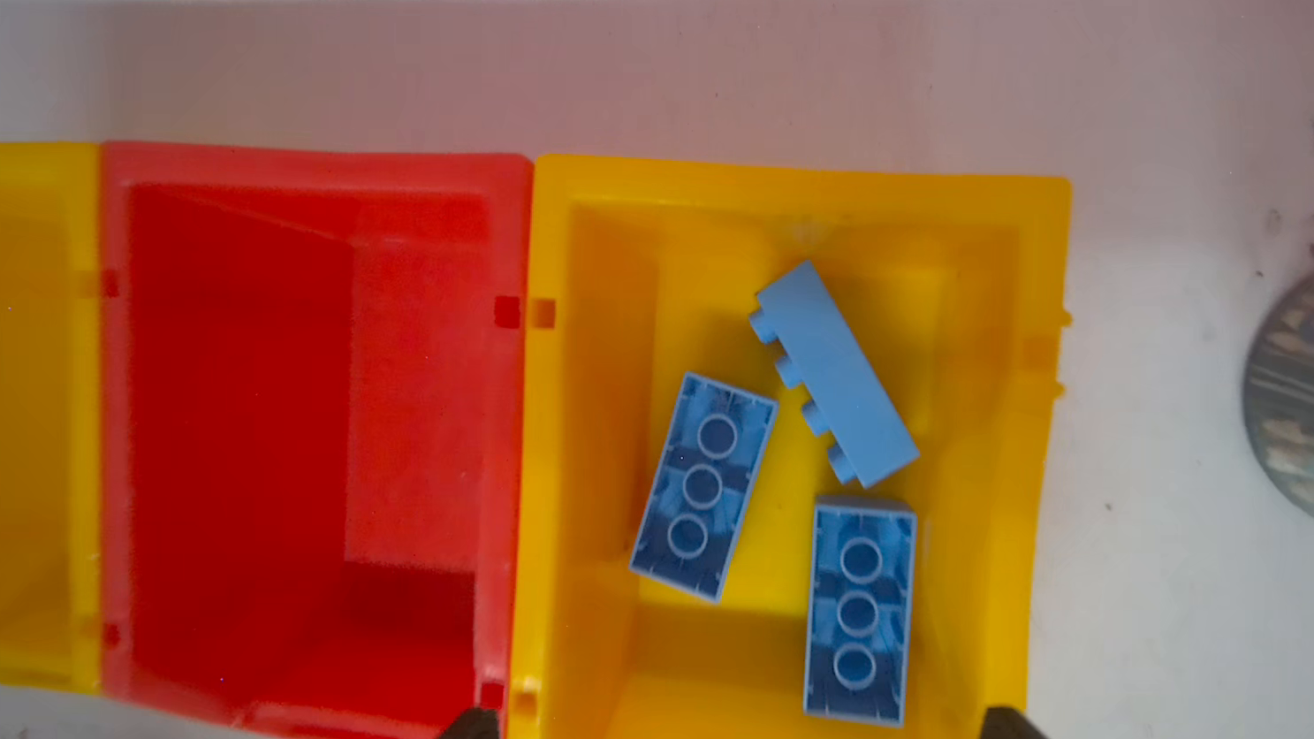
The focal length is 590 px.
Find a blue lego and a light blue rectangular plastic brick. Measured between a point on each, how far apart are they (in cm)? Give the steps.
Blue lego: pixel (720, 421), depth ~ 19.1 cm
Light blue rectangular plastic brick: pixel (796, 318), depth ~ 17.5 cm
Difference in the image plane ~ 3.7 cm
Depth difference = 19.1 - 17.5 = 1.6 cm
Straight-line distance = sqrt(difference in the image plane**2 + depth difference**2) = sqrt(3.7**2 + 1.6**2) = 4.0 cm
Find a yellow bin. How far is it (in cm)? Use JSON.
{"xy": [655, 682], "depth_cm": 21.4}
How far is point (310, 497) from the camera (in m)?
0.218
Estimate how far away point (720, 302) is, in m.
0.208
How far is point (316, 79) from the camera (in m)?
0.230
